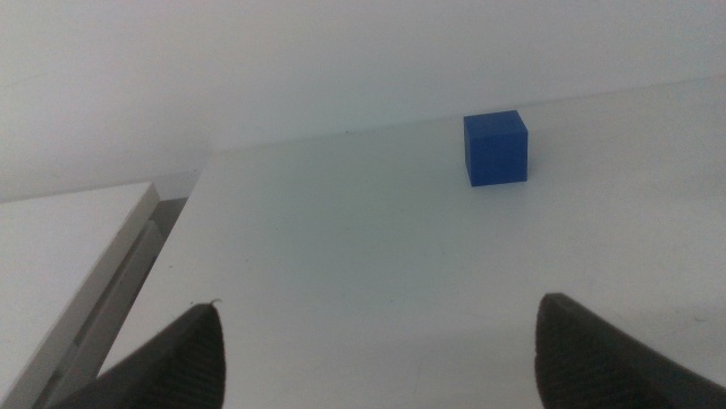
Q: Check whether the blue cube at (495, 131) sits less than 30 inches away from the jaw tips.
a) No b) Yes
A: b
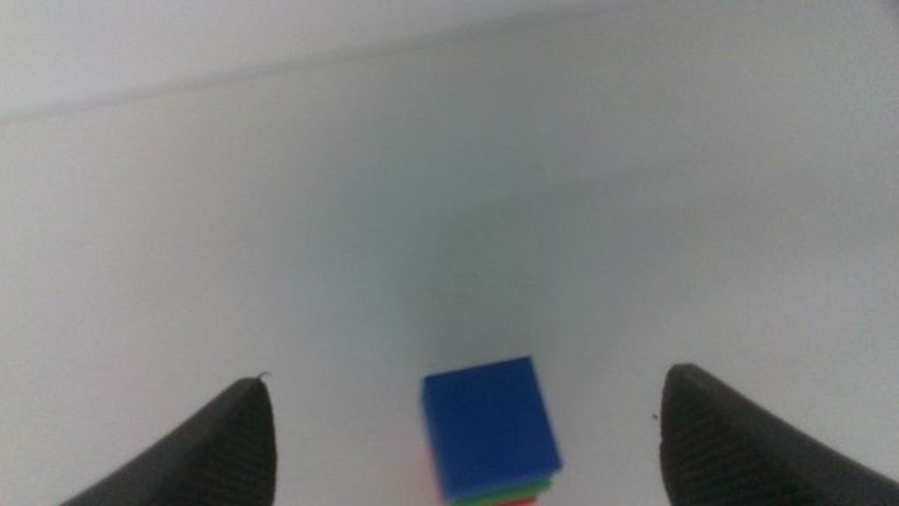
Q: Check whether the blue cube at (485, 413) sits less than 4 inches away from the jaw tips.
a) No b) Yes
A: a
